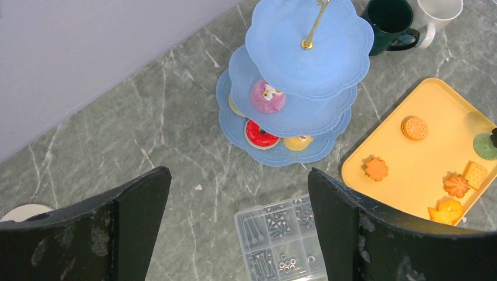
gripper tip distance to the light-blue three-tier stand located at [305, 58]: 215 millimetres
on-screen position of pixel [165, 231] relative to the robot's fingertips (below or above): Below
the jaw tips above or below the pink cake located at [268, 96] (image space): Below
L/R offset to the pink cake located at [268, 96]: Right by 34 millimetres
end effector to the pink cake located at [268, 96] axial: 204 millimetres
